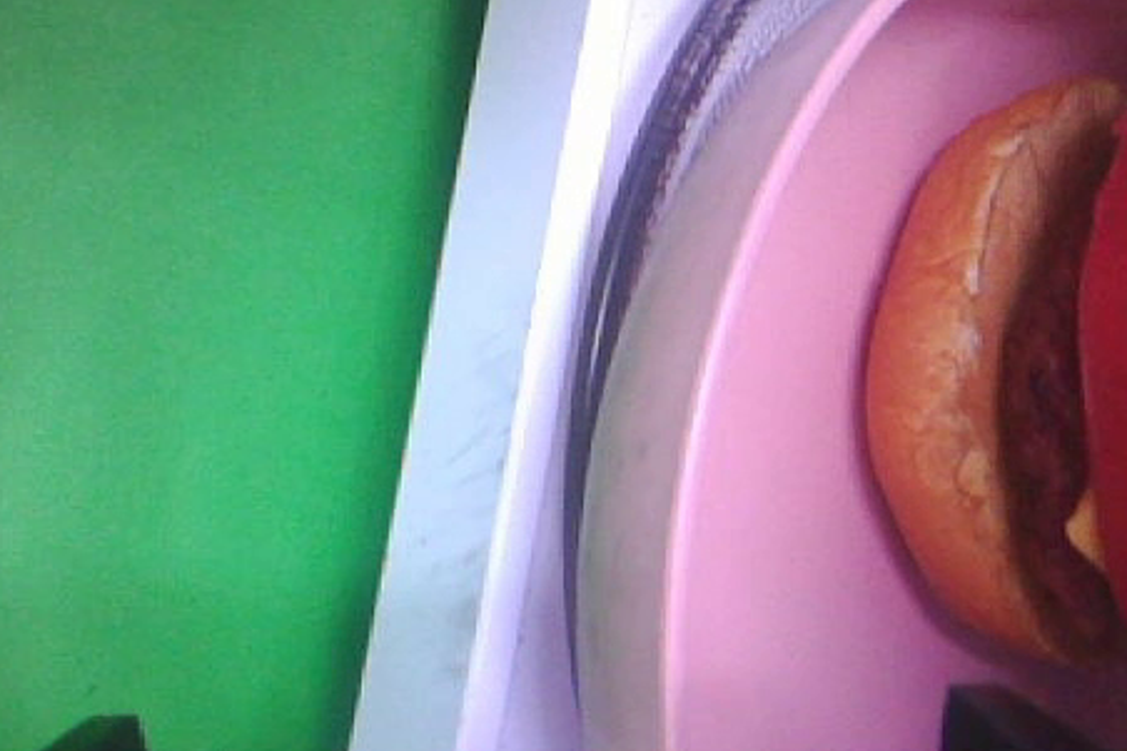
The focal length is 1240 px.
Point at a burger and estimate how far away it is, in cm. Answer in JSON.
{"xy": [1098, 365], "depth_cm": 17.4}
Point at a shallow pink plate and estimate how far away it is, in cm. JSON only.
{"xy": [771, 664], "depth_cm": 20.9}
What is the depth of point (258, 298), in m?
0.197
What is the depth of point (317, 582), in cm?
21.0
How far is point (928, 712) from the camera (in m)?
0.237
